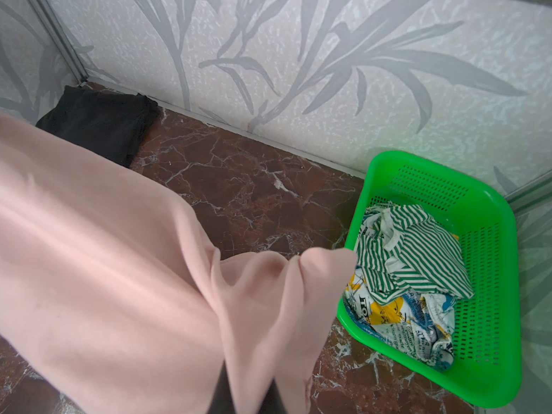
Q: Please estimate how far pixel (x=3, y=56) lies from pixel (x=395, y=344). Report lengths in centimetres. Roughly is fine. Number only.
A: 107
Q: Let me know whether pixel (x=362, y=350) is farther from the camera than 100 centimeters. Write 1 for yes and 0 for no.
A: 0
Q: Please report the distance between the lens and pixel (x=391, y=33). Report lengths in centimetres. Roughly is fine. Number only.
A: 42
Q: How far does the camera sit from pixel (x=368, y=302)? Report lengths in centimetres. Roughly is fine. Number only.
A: 47
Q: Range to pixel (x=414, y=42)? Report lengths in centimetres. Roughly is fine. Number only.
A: 42
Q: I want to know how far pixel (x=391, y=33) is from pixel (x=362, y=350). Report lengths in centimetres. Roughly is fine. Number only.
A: 51
